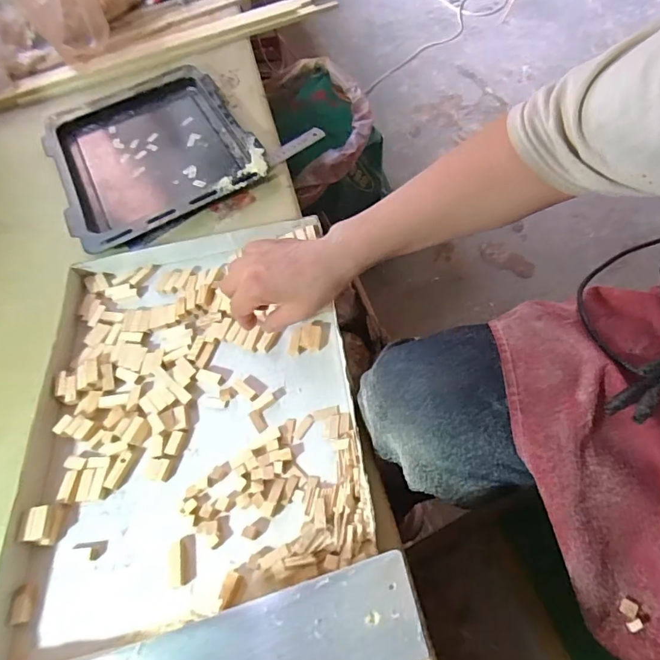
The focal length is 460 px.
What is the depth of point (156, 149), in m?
0.699
